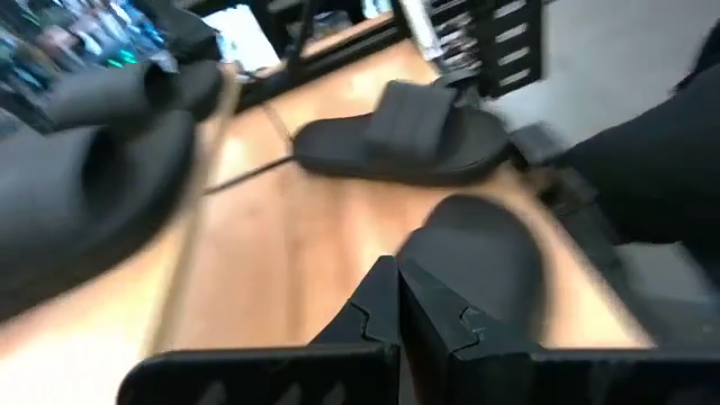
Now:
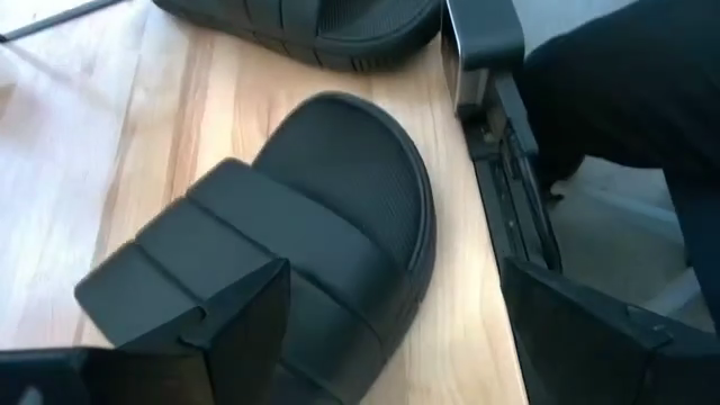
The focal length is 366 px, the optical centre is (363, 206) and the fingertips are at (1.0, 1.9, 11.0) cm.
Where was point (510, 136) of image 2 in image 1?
[577, 198]
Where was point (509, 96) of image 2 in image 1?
[571, 176]
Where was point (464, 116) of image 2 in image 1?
[542, 194]
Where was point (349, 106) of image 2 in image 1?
[469, 199]
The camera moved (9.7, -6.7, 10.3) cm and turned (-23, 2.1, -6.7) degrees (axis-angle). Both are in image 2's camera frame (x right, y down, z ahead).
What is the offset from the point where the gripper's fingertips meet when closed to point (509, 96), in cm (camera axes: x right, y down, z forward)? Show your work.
Same point in image 1: (571, 176)
Lens distortion: small
With the camera's turn undone = (571, 176) rotated by (23, -2.1, 6.7) degrees = (586, 45)
Disparity in x = 586 − 509 = 77 px
Pixels from centre = 586 − 363 = 223 px
Depth = (focal length × move right − pixels from centre × move ahead) / disparity = (366 × 9.7 − 223 × 10.3) / 77 = (3550.2 − 2296.9) / 77 = 1253.3 / 77 = 16.3 cm
Right of the camera = (x − centre x) × depth / focal length = (509 − 363) × 16.3 / 366 = 6.5 cm
Down from the camera = (y − centre y) × depth / focal length = (96 − 206) × 16.3 / 366 = -4.9 cm
From the fingertips = (right, down, depth) − fingertips = (6.5, -4.9, 16.3) − (1.0, 1.9, 11.0) = (5.5, -6.8, 5.3) cm
If I closed now, would that point be between the fingertips? no
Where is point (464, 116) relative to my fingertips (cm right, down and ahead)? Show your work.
Same point in image 1: (542, 194)
Lens distortion: small
With the camera's turn undone = (542, 194) rotated by (23, -2.1, 6.7) degrees = (550, 61)
Disparity in x = 550 − 464 = 86 px
Pixels from centre = 550 − 363 = 187 px
Depth = (focal length × move right − pixels from centre × move ahead) / disparity = (366 × 9.7 − 187 × 10.3) / 86 = (3550.2 − 1926.1) / 86 = 1624.1 / 86 = 18.9 cm
Right of the camera = (x − centre x) × depth / focal length = (464 − 363) × 18.9 / 366 = 5.2 cm
Down from the camera = (y − centre y) × depth / focal length = (116 − 206) × 18.9 / 366 = -4.6 cm
From the fingertips = (right, down, depth) − fingertips = (5.2, -4.6, 18.9) − (1.0, 1.9, 11.0) = (4.2, -6.5, 7.9) cm
If I closed now, would that point be between the fingertips? no
